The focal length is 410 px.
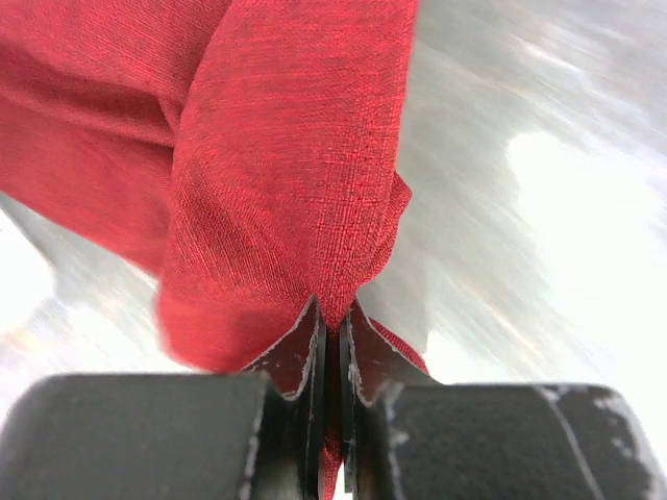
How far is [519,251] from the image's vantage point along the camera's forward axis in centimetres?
20.9

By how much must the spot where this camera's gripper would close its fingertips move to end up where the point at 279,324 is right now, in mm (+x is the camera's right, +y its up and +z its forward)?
(-24, -13, 29)

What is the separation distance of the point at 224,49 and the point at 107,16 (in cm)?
8.0

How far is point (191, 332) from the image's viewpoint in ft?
0.674

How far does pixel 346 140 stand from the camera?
14.3 centimetres

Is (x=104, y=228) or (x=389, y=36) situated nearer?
(x=389, y=36)

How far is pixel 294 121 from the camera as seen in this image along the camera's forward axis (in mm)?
156

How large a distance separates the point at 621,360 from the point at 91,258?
1.027ft

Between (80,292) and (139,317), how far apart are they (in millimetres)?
42

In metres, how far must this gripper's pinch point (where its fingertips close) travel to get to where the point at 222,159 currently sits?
0.076

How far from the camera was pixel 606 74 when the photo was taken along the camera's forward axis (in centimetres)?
18.0

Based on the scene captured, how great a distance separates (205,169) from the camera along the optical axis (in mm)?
171

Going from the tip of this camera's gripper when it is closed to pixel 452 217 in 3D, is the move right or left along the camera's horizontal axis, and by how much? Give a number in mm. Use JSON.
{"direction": "right", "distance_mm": 60}

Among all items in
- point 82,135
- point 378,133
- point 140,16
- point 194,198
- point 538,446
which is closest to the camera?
point 538,446

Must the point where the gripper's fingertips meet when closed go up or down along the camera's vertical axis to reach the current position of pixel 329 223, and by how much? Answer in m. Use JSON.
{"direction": "up", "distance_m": 0.028}

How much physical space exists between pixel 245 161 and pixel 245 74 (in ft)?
0.121

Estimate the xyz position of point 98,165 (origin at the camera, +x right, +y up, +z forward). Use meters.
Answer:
(-0.136, 0.049, 0.228)

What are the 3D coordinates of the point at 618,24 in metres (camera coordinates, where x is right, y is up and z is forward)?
(0.120, 0.098, 0.174)

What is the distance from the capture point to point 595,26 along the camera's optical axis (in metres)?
0.176

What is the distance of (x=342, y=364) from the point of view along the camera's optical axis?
0.283ft

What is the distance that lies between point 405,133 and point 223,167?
0.295 feet

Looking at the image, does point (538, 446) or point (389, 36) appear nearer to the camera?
point (538, 446)

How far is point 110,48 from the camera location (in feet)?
0.672

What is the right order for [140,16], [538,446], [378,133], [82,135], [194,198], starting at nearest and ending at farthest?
[538,446]
[378,133]
[194,198]
[140,16]
[82,135]

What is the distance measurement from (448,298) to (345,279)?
0.345 ft

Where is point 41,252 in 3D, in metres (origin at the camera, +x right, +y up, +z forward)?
(-0.190, -0.001, 0.258)

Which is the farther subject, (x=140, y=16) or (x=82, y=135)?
(x=82, y=135)
